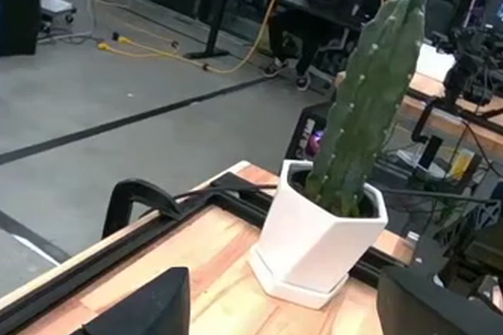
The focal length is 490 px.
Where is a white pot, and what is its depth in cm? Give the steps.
Position in the image: (313, 243)
Edges: (266, 219), (361, 254)
Size in pixels = √((361 - 266)² + (254 - 219)²) = 101 px
True size ≈ 11.9 cm
Distance = focal length × true size / size in pixels = 490 × 11.9 / 101 = 57.7 cm
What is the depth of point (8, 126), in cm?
259.6
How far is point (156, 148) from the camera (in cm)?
286.1
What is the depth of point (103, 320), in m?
0.08
